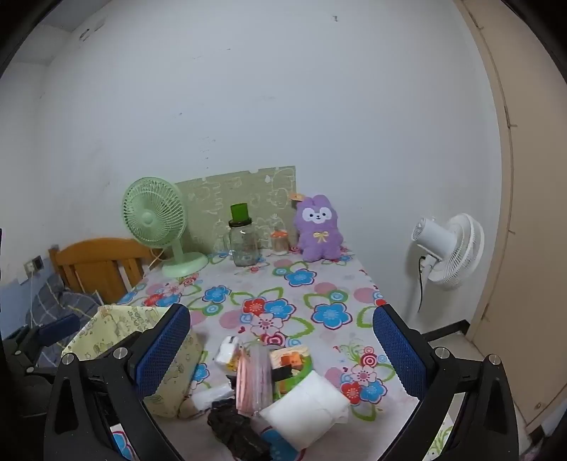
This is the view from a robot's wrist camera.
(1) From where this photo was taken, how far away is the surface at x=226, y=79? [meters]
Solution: It's roughly 0.59 meters from the lens.
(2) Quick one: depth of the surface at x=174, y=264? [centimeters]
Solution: I'd say 68 centimeters.
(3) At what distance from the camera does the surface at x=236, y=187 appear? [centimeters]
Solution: It's roughly 73 centimeters from the lens.
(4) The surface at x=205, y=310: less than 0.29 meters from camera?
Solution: no
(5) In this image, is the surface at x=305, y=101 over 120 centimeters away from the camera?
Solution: no
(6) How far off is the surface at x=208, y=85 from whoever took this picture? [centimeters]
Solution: Depth: 60 centimeters.
